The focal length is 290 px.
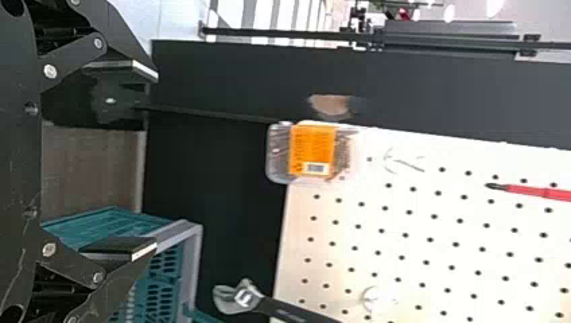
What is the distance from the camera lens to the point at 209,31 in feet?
6.41

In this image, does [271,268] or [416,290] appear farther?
[271,268]

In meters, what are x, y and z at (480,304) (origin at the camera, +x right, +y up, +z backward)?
(0.233, -0.173, -0.345)

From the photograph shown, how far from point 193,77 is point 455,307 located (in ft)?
1.58

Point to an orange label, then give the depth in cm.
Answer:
(311, 150), 28.9 cm

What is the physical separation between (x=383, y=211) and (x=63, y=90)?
1.369ft

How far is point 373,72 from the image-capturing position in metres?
0.39

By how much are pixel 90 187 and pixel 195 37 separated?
5.991ft

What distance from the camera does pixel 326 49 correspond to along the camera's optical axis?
0.41 m

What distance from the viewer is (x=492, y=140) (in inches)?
14.05

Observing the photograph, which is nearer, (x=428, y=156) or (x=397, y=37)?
(x=428, y=156)

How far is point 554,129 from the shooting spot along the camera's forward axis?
340 millimetres

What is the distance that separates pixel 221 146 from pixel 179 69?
144mm

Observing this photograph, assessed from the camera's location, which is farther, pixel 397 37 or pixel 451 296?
pixel 397 37

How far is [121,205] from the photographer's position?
468 mm

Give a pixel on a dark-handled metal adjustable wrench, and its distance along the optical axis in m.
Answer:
[244,298], 0.315 m

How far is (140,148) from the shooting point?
1.614ft

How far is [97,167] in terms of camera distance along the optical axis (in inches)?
16.30

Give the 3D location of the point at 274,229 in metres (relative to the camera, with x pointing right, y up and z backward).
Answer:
(-0.017, -0.102, -0.429)
